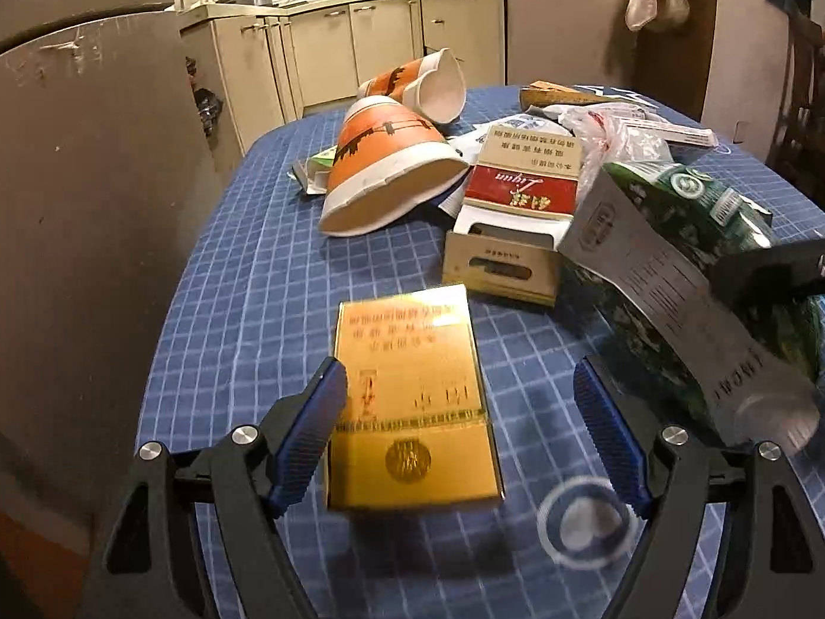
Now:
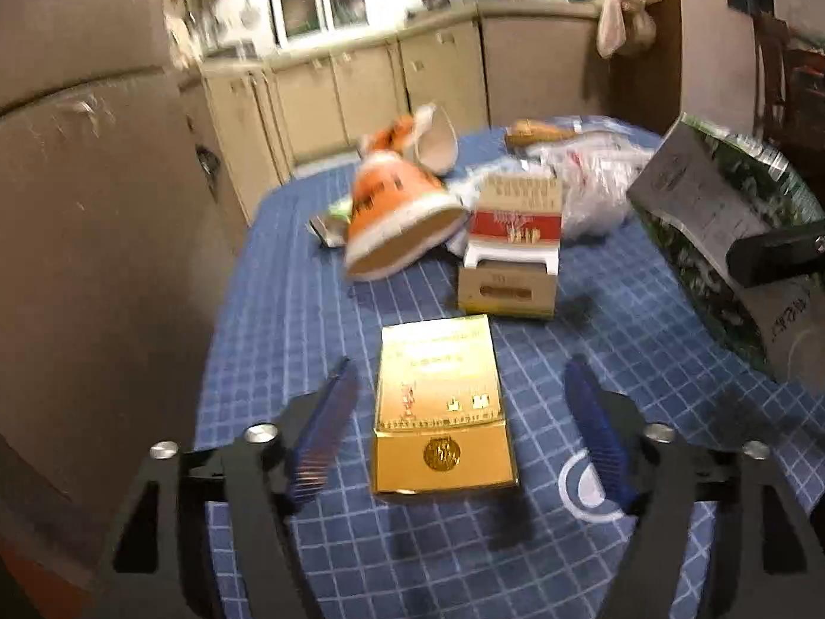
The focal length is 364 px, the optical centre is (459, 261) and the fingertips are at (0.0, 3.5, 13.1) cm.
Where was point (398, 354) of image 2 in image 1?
[359, 331]
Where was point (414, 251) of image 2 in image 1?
[401, 208]
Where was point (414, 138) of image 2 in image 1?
[417, 82]
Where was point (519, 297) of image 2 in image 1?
[516, 275]
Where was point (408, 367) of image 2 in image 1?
[371, 349]
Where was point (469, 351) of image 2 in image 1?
[445, 335]
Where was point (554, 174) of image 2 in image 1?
[572, 133]
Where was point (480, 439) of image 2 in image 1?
[455, 444]
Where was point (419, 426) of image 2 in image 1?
[380, 424]
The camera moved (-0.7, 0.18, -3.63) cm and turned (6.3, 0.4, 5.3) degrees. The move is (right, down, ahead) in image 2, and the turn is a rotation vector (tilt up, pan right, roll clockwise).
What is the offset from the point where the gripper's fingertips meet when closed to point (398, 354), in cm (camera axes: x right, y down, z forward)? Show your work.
Same point in image 1: (359, 331)
Lens distortion: small
Without the rotation = (359, 331) rotated by (-6.3, -0.4, -5.3) degrees = (362, 383)
Shift in x = 362 - 398 = -36 px
Pixels from centre = 362 - 459 = -97 px
Depth = (focal length · move right - pixels from centre · move ahead) / shift = (364 · (-0.7) - (-97) · (-3.63)) / (-36) = (-254.8 - 352.11) / (-36) = -606.91 / (-36) = 16.9 cm
Right of the camera = (x - centre x) · depth / focal length = (398 - 459) · 16.9 / 364 = -2.8 cm
Down from the camera = (y - centre y) · depth / focal length = (354 - 261) · 16.9 / 364 = 4.3 cm
From the fingertips = (right, down, depth) - fingertips = (-2.8, 4.3, 16.9) - (0.0, 3.5, 13.1) = (-2.8, 0.8, 3.8) cm
Between the fingers? no
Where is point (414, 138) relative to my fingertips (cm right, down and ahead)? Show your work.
Same point in image 1: (417, 82)
Lens distortion: too large to triangulate
Depth by eye ≈ 31.6 cm
Right of the camera ≈ -4.0 cm
Down from the camera ≈ -11.3 cm
From the fingertips = (right, down, depth) - fingertips = (-4.0, -11.3, 31.6) - (0.0, 3.5, 13.1) = (-4.0, -14.8, 18.5) cm
Between the fingers? no
